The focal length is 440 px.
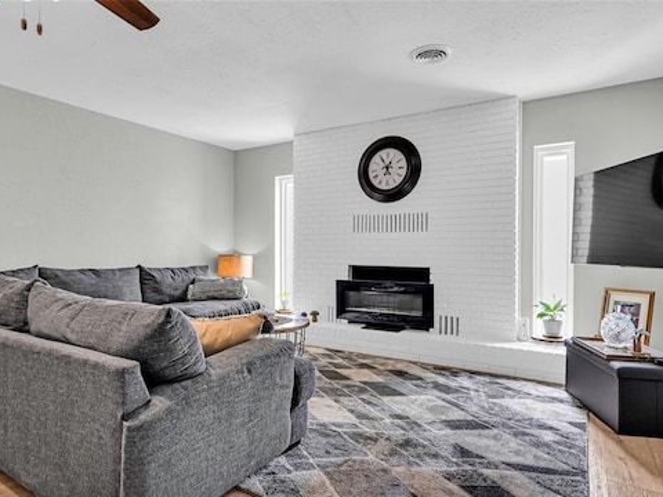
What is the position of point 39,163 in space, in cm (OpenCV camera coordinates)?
(-270, -79, 391)

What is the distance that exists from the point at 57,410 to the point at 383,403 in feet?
6.93

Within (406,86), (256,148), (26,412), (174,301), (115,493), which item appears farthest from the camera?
(256,148)

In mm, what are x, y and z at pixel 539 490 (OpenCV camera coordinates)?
(927, 1088, 2056)

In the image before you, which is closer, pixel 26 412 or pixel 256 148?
pixel 26 412

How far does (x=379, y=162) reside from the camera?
4888 mm

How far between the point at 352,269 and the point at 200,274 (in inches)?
72.1

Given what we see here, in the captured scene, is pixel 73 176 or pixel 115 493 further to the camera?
pixel 73 176

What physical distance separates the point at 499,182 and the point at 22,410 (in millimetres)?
3992

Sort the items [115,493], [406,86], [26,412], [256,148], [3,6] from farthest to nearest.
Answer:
[256,148] → [406,86] → [3,6] → [26,412] → [115,493]

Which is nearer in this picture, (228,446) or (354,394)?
(228,446)

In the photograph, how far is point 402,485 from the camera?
2.06 metres

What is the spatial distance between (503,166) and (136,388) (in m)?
3.78

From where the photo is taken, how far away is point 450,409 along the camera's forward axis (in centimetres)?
306

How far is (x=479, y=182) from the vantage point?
435 centimetres

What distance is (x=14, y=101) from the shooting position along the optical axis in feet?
12.2

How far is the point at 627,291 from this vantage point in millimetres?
3819

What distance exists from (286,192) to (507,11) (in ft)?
12.2

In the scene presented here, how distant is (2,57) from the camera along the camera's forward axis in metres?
3.11

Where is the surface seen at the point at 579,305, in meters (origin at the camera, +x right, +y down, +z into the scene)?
(2.20, 0.51, 4.11)

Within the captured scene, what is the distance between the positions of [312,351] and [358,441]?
2.22m

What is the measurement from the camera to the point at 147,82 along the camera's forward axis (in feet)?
11.9

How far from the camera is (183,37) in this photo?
113 inches
